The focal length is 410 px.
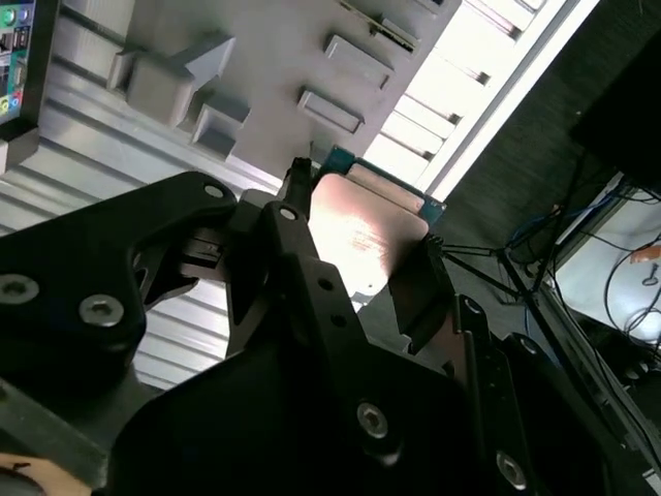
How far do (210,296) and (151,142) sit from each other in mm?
187

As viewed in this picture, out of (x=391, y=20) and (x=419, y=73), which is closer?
(x=391, y=20)

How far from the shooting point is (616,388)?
3.382ft

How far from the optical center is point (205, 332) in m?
0.514

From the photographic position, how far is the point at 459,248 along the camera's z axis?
1.353 m

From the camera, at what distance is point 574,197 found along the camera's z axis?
1.281 m

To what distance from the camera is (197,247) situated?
0.102 metres

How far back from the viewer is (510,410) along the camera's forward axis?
8.0cm

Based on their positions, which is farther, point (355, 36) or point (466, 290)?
point (466, 290)

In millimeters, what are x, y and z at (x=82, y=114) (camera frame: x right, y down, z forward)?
(-222, -119, 365)

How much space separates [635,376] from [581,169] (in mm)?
1048

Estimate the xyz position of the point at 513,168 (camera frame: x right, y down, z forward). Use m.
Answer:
(0.580, -0.242, 1.278)

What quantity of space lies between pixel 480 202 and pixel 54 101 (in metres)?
1.234

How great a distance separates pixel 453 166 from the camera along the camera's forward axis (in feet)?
1.285

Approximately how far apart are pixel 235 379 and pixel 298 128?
0.325m

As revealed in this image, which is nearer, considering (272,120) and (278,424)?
(278,424)

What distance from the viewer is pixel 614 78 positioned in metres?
1.123

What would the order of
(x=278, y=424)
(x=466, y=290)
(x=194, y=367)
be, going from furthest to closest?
1. (x=466, y=290)
2. (x=194, y=367)
3. (x=278, y=424)

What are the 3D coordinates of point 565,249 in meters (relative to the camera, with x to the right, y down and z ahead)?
(0.748, 0.011, 1.286)

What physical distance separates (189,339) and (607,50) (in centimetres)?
125.8

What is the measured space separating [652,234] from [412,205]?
1.470 metres

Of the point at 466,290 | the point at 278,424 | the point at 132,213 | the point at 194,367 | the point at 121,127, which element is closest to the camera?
the point at 278,424

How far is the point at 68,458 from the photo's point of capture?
55 mm
